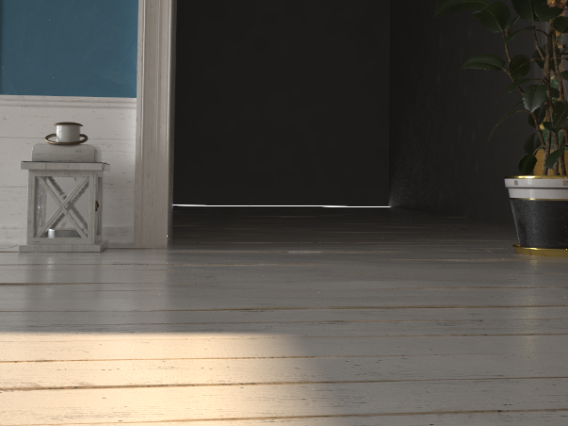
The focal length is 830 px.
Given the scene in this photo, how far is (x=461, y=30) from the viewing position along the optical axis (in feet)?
22.1

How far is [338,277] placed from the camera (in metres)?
2.30

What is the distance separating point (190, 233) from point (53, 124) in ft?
3.51

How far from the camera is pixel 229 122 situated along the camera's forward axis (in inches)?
371

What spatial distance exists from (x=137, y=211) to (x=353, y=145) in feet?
20.9

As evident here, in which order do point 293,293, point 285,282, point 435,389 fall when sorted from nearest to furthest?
point 435,389 < point 293,293 < point 285,282

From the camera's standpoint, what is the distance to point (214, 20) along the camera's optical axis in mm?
9357

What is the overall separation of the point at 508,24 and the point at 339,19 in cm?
655

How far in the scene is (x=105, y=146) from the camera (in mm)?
3403

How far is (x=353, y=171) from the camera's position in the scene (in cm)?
956

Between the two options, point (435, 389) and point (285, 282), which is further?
point (285, 282)

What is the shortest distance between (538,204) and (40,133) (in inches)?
77.2

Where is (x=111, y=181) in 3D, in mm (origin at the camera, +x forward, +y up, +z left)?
(3409, 130, 696)

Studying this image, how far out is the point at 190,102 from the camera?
9375 mm

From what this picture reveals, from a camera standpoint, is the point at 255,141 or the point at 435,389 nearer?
the point at 435,389

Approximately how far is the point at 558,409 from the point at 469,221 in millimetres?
4912

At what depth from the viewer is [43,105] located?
336cm

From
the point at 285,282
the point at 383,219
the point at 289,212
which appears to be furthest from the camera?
the point at 289,212

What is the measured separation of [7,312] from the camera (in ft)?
5.49

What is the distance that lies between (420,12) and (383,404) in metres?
7.51

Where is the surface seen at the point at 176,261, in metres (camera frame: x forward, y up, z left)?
(2.71, -0.15, 0.34)

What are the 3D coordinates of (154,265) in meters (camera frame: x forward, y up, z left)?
(2.62, -0.16, 0.40)
